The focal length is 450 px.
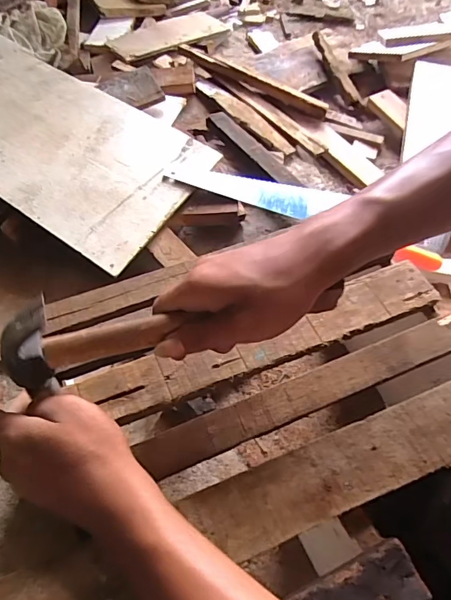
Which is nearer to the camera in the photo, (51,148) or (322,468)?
(322,468)

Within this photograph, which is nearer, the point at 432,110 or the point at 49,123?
the point at 49,123

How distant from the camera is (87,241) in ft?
1.890

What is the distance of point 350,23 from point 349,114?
18.26 inches

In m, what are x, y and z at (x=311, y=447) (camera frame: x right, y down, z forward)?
(0.062, 0.110, 0.347)

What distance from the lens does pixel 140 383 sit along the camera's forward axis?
36.3 cm

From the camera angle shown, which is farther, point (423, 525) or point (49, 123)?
point (49, 123)

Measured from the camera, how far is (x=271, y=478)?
1.077 feet

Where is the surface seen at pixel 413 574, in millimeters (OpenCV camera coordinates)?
(112, 167, 293)

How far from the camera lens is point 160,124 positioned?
706 mm

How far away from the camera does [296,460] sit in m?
0.339

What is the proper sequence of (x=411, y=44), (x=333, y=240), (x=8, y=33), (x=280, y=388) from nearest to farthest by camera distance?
(x=333, y=240) < (x=280, y=388) < (x=8, y=33) < (x=411, y=44)

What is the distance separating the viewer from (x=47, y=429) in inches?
10.79

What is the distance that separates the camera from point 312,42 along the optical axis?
1.032 meters

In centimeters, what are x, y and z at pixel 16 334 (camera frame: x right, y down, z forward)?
(-13.6, 2.2, 27.6)

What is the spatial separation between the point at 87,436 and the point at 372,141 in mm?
807

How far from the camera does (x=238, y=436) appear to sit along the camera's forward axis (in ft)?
1.160

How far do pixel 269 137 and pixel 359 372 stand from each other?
548 millimetres

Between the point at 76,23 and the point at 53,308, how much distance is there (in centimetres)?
92.4

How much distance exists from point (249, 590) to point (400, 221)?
240 millimetres

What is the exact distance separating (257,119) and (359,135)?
209 millimetres

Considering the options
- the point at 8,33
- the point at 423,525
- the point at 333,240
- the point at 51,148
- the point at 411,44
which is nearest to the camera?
the point at 333,240

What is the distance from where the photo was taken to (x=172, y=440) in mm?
346
